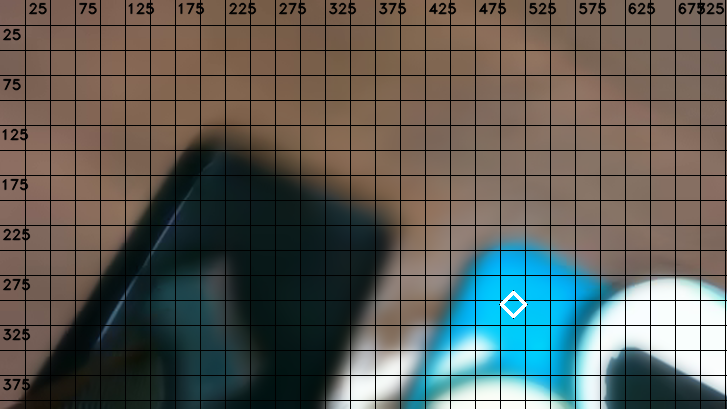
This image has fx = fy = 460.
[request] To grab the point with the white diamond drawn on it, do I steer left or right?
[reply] right
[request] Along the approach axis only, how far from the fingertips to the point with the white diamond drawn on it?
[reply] 26.3 cm
